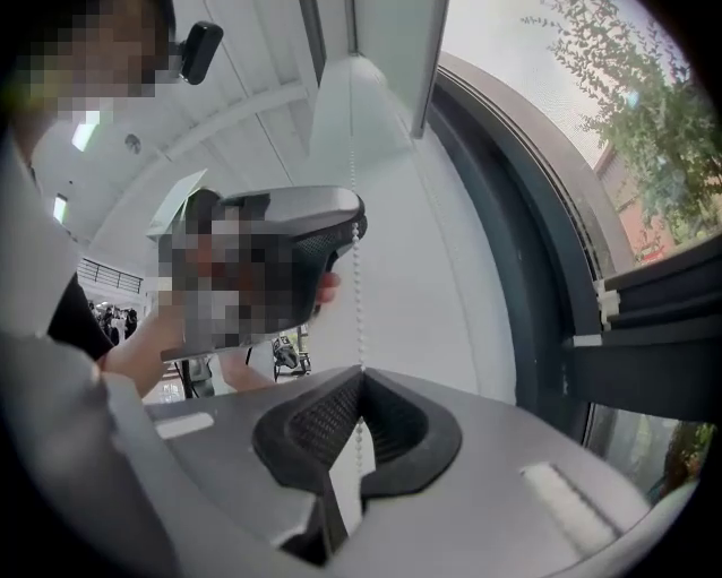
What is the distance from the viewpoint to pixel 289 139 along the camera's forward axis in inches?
50.56

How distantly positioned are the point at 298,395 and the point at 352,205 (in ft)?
0.356

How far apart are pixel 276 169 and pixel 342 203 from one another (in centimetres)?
222.1

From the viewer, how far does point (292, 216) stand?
0.295ft

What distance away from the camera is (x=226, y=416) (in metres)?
0.044

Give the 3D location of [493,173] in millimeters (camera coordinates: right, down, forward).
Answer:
(173, -150, 162)

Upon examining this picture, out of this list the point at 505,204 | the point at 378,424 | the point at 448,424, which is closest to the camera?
the point at 448,424

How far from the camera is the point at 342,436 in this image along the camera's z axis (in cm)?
8.1

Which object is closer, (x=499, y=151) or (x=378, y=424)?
(x=378, y=424)

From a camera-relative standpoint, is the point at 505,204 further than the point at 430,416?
Yes

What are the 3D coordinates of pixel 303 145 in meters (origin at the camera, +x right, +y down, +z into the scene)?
(-0.586, -1.461, 1.381)

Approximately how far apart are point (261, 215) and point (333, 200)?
0.044 m

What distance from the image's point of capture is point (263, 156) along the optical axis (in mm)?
1400

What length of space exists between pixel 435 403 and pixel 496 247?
197mm

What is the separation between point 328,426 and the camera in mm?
70

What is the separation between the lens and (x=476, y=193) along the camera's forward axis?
18.4cm

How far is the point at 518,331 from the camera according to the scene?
14.5cm

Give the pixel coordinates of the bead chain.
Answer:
(357, 294)
